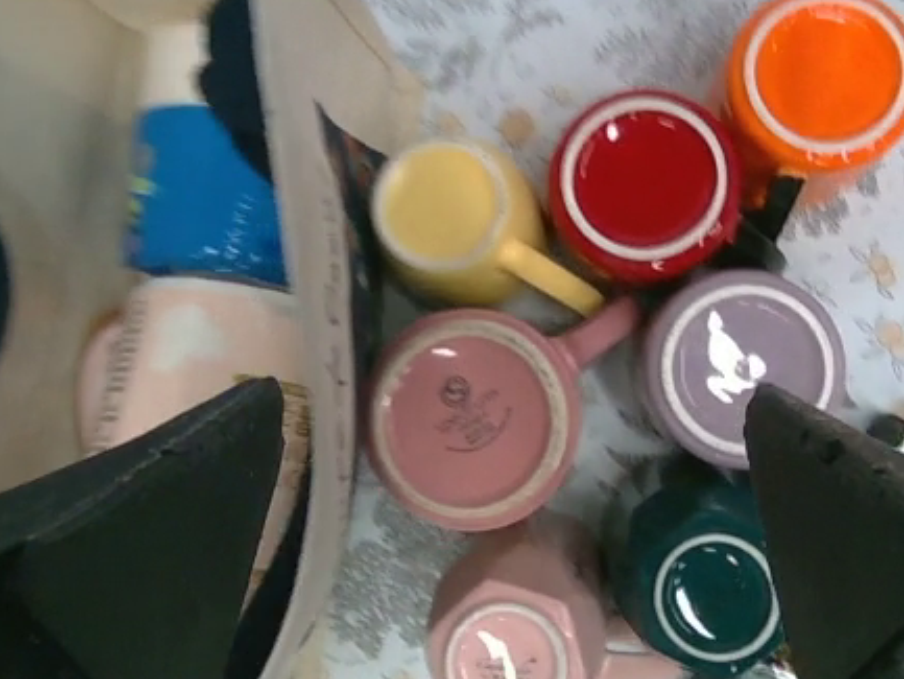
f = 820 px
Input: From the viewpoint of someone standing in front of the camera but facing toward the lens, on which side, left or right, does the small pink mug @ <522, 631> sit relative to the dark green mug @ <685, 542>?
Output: right
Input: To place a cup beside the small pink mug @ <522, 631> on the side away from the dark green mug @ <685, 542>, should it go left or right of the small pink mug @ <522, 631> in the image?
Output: left
